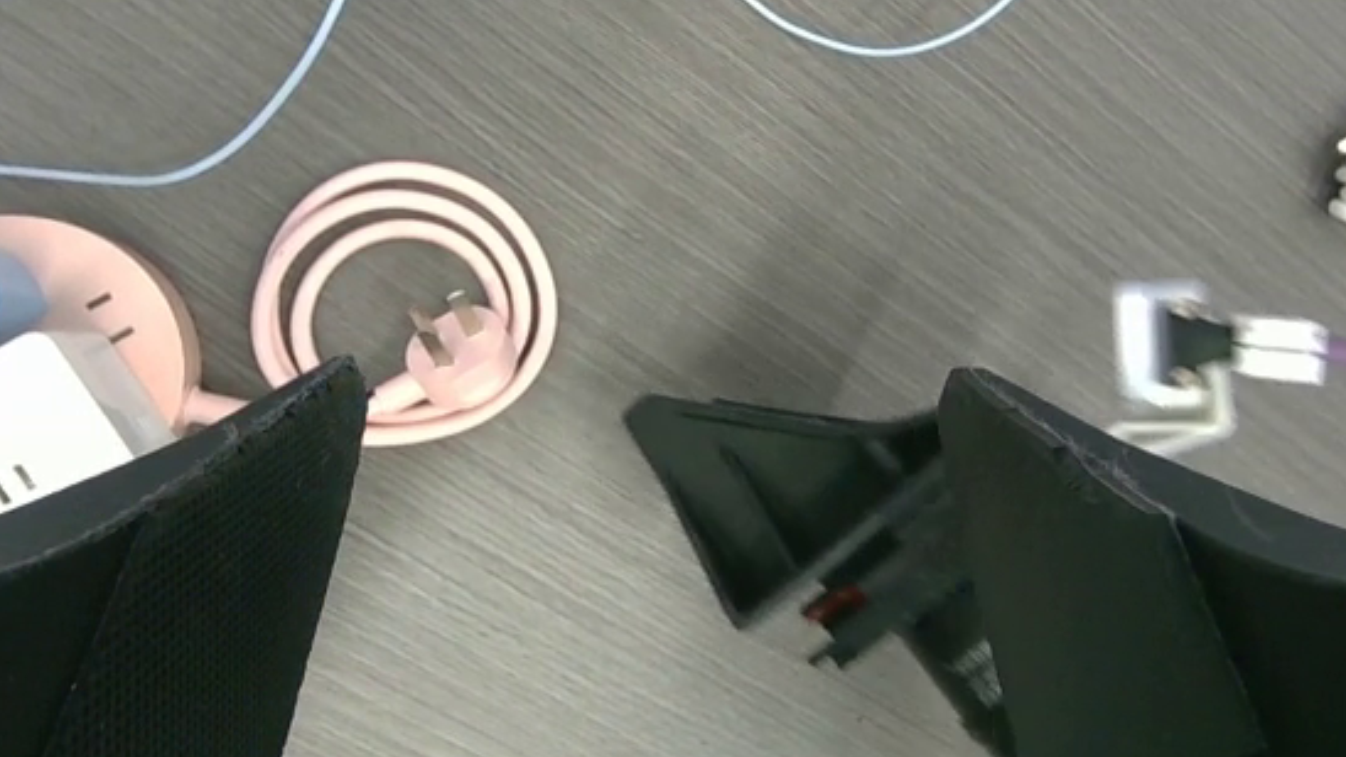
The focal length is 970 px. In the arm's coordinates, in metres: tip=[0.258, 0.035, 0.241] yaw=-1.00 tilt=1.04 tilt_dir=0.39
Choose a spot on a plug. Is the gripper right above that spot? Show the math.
Plug: at (465, 350)
Spot straight below the gripper: (496, 391)
Error right in the picture ≈ -0.011 m
Error up in the picture ≈ 0.014 m
Picture right, in the arm's axes = (cos(yaw), sin(yaw)) = (cos(-1.00), sin(-1.00)) = (0.540, -0.841)
Picture up, in the arm's axes = (-sin(yaw), cos(yaw)) = (0.841, 0.540)
Move = error right × picture right + error up × picture up = -0.011 × (0.540, -0.841) + 0.014 × (0.841, 0.540) = (0.006, 0.017) m
Goal = tip + move = (0.258, 0.035) + (0.006, 0.017) = (0.264, 0.052) m
Distance to move = √(0.006² + 0.017²) = 0.018 m
Lined up (within 0.02 m)? 0.018 < 0.02, so yes
